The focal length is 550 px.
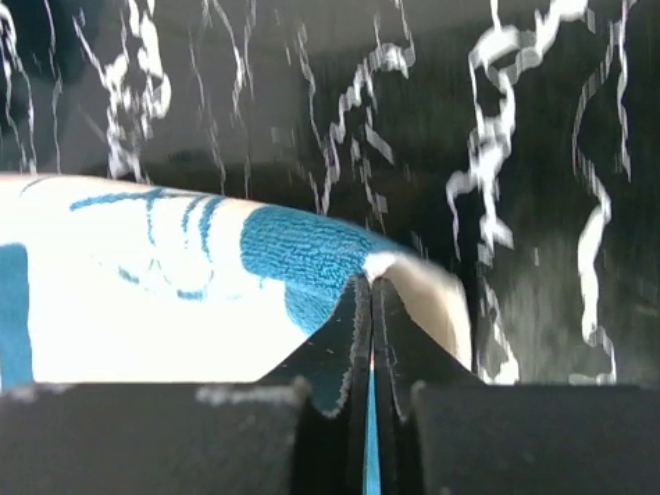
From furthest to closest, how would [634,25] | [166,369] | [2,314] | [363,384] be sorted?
[2,314] → [166,369] → [634,25] → [363,384]

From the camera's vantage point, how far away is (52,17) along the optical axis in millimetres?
341

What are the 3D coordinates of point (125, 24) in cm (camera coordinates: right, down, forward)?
(-11.4, -12.5, 30.7)

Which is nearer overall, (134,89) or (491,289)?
(491,289)

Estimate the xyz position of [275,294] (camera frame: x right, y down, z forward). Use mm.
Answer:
(-27, 23, 279)

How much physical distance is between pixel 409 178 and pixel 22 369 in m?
0.340

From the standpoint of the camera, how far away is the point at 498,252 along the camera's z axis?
0.699ft

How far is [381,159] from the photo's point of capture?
23.4 centimetres

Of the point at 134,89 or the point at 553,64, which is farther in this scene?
the point at 134,89

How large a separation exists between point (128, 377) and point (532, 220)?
267 millimetres

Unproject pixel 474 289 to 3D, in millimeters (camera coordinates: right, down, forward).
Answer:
(60, 17, 221)

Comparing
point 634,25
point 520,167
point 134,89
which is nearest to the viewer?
point 634,25

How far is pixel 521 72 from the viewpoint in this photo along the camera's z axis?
195mm

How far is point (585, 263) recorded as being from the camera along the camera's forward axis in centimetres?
19.5

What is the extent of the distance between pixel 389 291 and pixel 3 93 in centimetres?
36.6

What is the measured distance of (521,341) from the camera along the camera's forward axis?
214mm

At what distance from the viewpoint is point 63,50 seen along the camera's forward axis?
0.340 metres

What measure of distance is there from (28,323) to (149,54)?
22.2 cm

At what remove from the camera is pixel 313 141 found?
0.826 feet

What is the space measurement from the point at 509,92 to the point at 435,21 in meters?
0.042

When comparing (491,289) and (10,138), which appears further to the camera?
(10,138)

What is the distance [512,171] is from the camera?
204 millimetres
